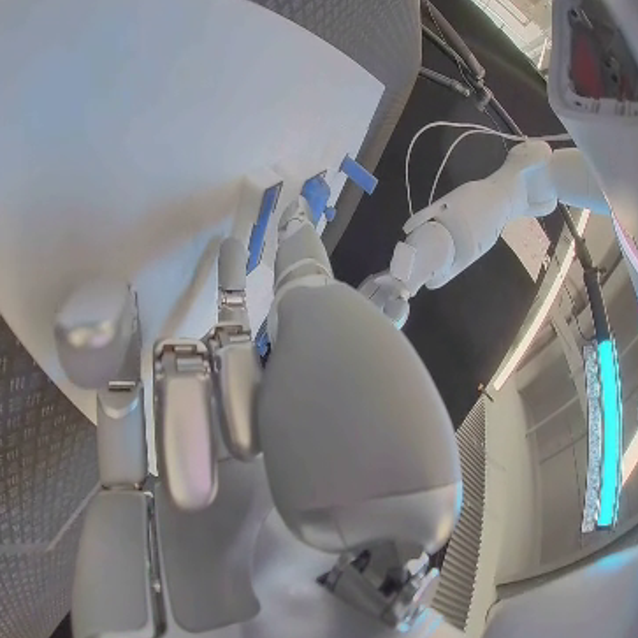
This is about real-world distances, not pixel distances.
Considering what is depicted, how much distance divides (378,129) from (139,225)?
0.450 meters

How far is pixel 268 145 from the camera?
110 mm

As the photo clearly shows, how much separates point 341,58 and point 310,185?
0.080 m

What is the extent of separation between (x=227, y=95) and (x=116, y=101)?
0.044 metres

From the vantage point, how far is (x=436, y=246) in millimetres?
367

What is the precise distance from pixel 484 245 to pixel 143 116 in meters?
0.487

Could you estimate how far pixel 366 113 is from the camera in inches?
9.85

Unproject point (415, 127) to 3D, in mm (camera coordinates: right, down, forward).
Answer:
(320, -469, 624)

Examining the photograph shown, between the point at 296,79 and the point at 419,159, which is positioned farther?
the point at 419,159

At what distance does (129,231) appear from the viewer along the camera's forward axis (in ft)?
0.195

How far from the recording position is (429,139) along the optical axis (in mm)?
638

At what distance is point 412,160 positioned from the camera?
2.234 feet

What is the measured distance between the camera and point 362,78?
0.177 m

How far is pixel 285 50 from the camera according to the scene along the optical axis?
0.256 ft

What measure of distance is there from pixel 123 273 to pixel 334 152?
0.214m

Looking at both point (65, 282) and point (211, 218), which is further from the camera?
point (211, 218)

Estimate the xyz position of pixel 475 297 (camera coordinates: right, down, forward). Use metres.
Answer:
(0.748, -0.074, 1.011)

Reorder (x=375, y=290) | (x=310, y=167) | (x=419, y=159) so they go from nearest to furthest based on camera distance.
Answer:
(x=310, y=167)
(x=375, y=290)
(x=419, y=159)

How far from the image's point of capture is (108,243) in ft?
0.175

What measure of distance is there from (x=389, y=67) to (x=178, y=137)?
1.011ft

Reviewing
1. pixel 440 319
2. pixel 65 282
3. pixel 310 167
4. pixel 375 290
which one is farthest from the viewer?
pixel 440 319

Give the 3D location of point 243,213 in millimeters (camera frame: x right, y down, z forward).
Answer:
(-40, -46, 118)

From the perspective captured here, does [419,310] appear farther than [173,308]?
Yes
